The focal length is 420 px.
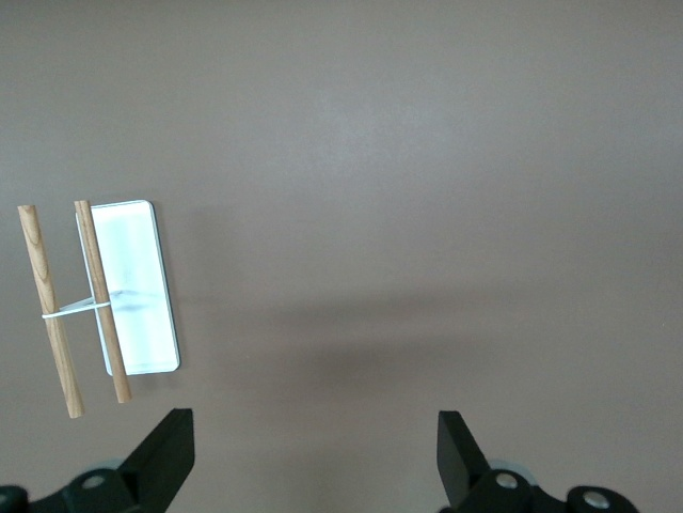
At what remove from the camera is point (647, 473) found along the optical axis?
1.839ft

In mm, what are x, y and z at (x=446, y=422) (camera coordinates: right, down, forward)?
(35, 56, 142)

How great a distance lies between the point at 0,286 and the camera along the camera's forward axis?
581mm

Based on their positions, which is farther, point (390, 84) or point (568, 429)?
point (568, 429)

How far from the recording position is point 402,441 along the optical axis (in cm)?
57.7

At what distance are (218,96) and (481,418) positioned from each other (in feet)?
1.805

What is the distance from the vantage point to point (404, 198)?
0.527 m

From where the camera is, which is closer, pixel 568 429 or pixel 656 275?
pixel 656 275

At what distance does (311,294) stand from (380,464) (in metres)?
0.264

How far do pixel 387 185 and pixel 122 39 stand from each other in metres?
0.385

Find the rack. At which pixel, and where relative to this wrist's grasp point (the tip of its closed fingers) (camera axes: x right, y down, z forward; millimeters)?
(132, 284), offset (-280, -30, 399)

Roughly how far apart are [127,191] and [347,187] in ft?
0.965

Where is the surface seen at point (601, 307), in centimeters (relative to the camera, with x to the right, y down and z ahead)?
(33.2, 5.9, 53.1)

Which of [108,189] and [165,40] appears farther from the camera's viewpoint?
[108,189]

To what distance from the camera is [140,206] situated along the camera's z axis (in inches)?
21.51

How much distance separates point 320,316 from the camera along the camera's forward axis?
0.557 meters

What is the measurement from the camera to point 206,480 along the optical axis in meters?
0.606

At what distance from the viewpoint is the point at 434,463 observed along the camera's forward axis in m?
0.578
